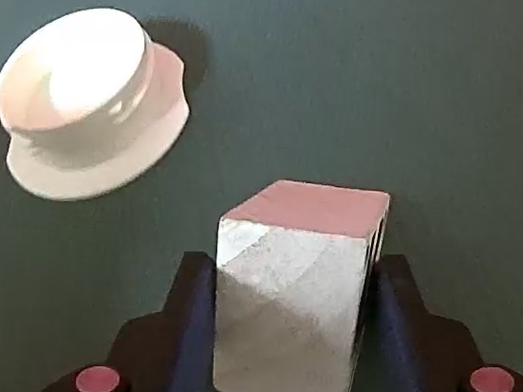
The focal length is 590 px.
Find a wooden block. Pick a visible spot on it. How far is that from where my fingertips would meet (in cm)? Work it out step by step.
Where the fingertips would meet: pixel (294, 277), depth: about 12.9 cm
Wooden block: pixel (296, 252), depth: about 11.1 cm
Forward = object depth - fingertip depth = 11.1 - 12.9 = -1.8 cm
Right of the fingertips: about 0.0 cm
Down from the fingertips: about -1.0 cm
Straight-line distance = sqrt(forward^2 + right^2 + down^2) = sqrt((-1.8)^2 + 0.0^2 + (-1.0)^2) = 2.1 cm
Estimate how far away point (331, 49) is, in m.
0.18
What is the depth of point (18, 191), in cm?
16.5
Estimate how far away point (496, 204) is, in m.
0.14
